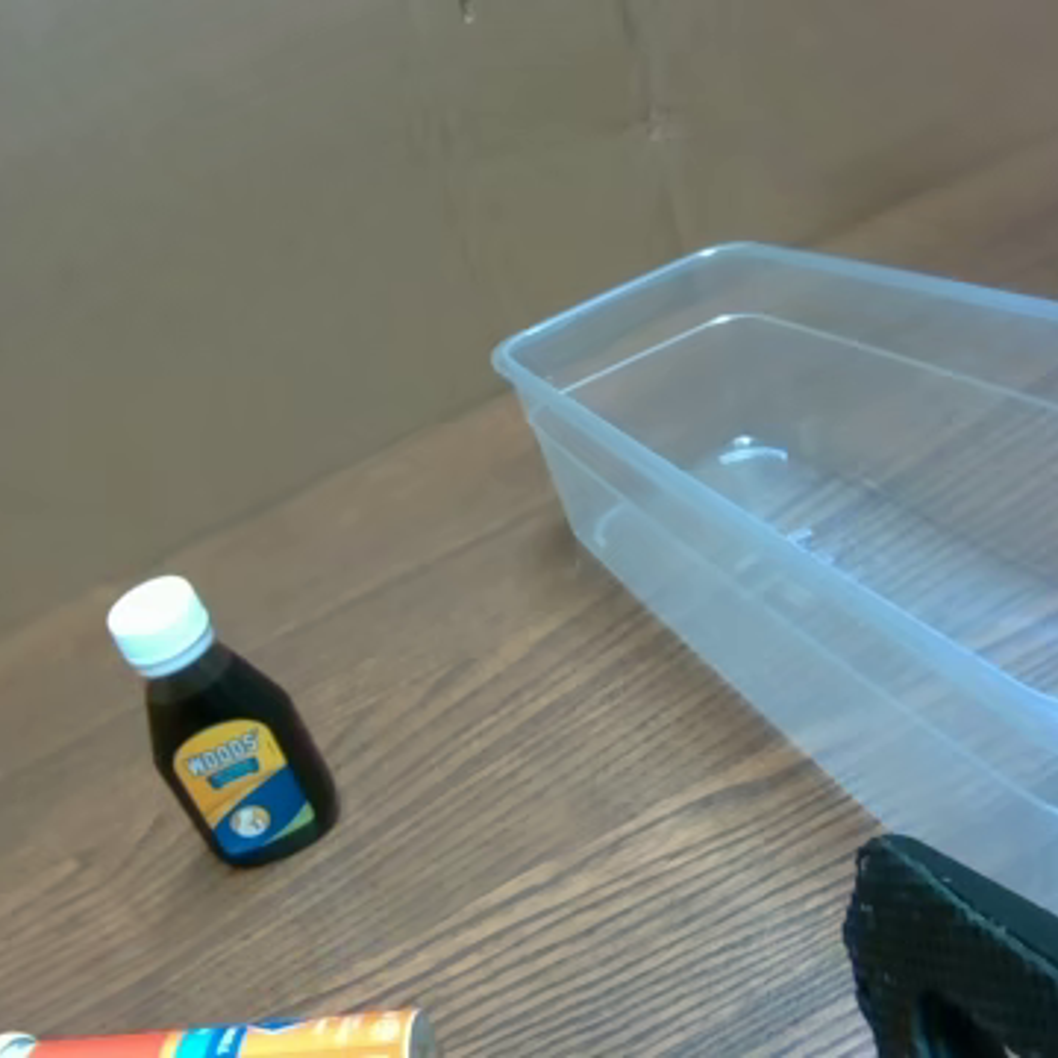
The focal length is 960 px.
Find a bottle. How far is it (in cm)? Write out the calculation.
Position in the image: (242, 765)
Opposite edges: (153, 754), (277, 685)
Size in pixels = sqrt((277 - 153)^2 + (754 - 685)^2) = 142 px
True size: about 4.8 cm
Distance from the camera = focal length * true size / size in pixels = 960 * 4.8 / 142 = 32.5 cm
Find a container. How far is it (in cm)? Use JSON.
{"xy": [947, 495], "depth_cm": 37.1}
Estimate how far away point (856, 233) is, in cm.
65.3
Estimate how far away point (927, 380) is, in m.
0.36
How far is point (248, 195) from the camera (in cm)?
54.9
